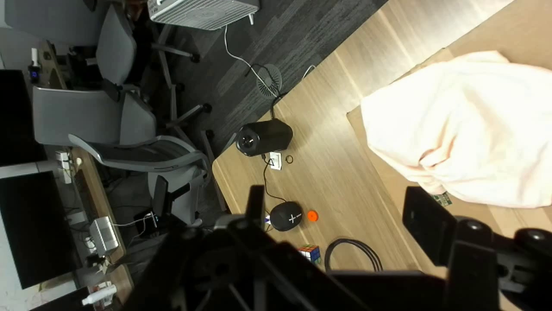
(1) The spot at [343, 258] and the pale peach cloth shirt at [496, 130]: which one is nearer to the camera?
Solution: It looks like the pale peach cloth shirt at [496, 130] is nearer.
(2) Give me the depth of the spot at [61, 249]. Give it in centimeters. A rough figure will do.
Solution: The camera is 248 centimeters from the spot at [61, 249].
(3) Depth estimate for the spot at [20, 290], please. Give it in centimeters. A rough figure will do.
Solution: 235 centimeters or so.
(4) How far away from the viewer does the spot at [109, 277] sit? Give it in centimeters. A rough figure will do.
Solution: Somewhere near 257 centimeters.
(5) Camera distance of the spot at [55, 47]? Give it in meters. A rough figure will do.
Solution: 2.59 meters or so.
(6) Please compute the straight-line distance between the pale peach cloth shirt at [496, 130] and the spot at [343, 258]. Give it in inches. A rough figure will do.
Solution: ~28 inches
